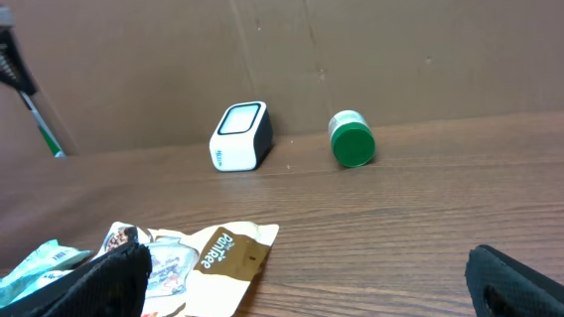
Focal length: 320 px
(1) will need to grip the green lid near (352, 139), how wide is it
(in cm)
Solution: Looks like 6.3 centimetres.
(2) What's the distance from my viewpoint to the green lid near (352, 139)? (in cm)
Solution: 48.5 centimetres.
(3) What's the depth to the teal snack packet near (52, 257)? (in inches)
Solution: Around 16.3 inches.
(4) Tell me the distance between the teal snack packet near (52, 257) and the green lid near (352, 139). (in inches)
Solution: approx 17.0 inches
